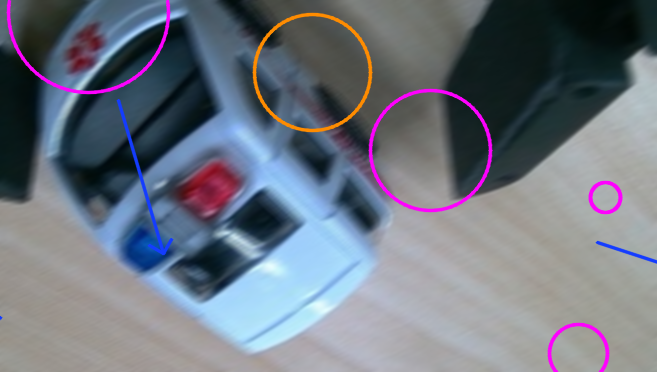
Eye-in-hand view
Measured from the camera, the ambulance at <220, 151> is 6.4 cm away.
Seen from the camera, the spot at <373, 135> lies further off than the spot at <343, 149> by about 2.3 cm.
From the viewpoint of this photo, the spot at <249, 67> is 7.5 cm away.
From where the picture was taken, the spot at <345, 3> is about 9.5 cm away.
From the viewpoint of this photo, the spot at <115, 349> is 12.6 cm away.
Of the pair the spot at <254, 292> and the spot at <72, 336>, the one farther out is the spot at <72, 336>.
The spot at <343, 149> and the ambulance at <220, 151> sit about 2.5 cm from each other.
